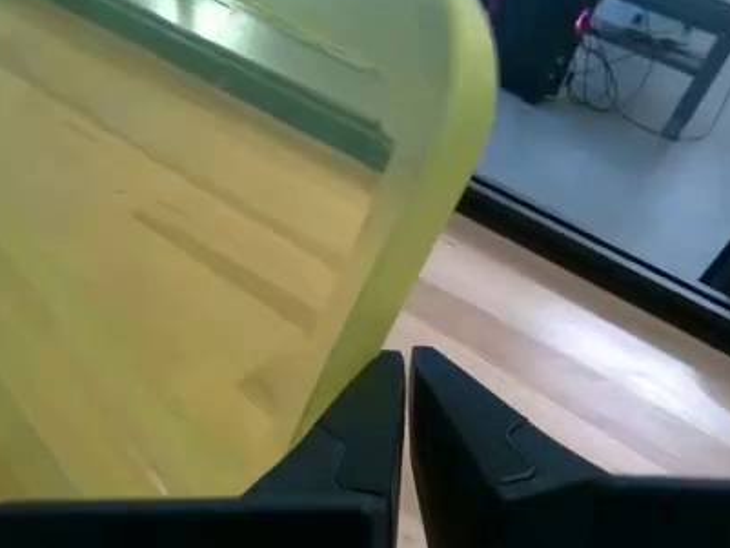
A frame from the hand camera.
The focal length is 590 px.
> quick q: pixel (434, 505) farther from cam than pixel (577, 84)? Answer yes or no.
no
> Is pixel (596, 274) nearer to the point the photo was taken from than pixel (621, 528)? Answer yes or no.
no
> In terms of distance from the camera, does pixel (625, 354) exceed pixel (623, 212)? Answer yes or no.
no
